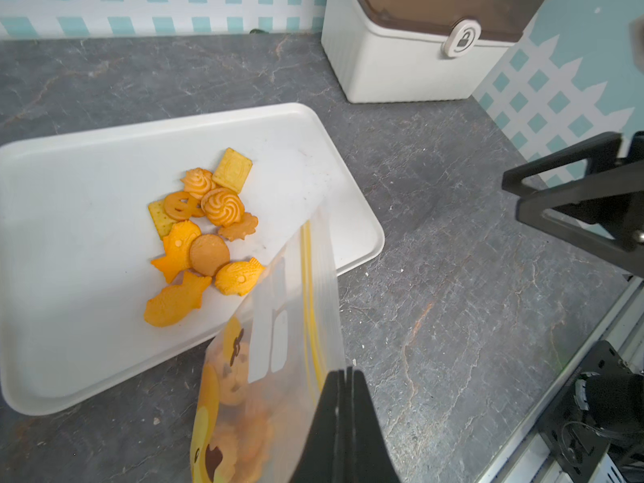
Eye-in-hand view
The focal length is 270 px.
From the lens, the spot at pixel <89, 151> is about 33.7 centimeters away.
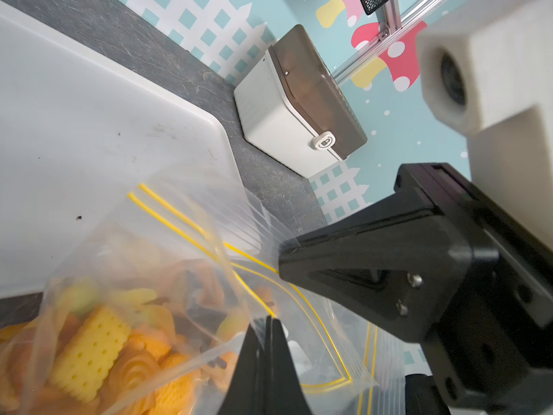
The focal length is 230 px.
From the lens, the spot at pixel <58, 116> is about 21.4 centimeters away.
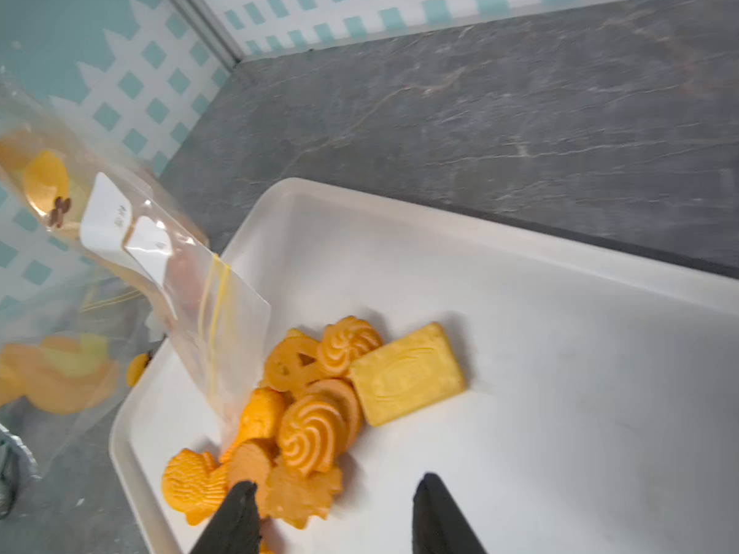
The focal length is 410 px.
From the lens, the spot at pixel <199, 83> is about 68.5 centimeters away.
